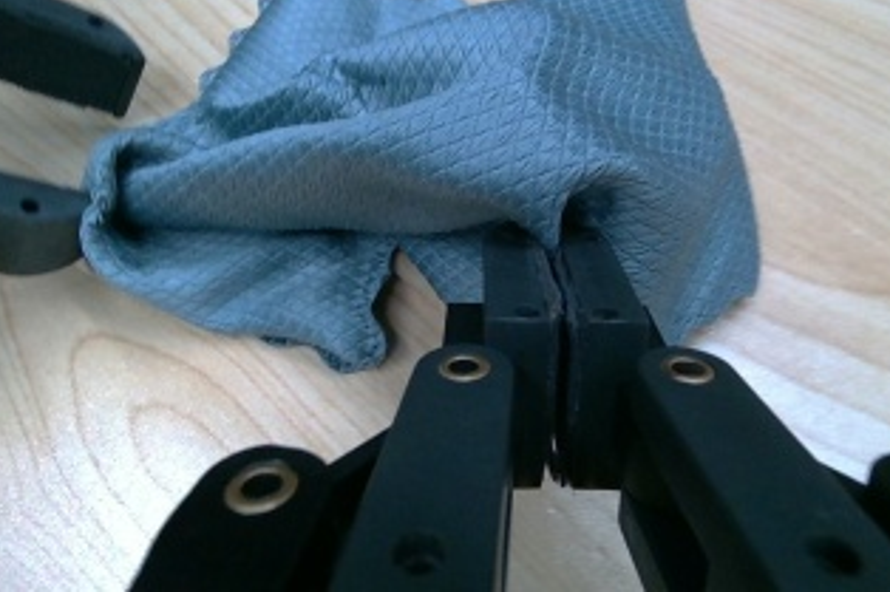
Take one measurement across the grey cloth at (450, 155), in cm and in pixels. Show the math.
Real span ≈ 10.7 cm
Opposite edges: (92, 193), (729, 127)
Apparent span = √((729 − 92)² + (193 − 127)²) = 640 px
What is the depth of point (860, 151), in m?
0.150
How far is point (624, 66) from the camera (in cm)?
9.4
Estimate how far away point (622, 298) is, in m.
0.079
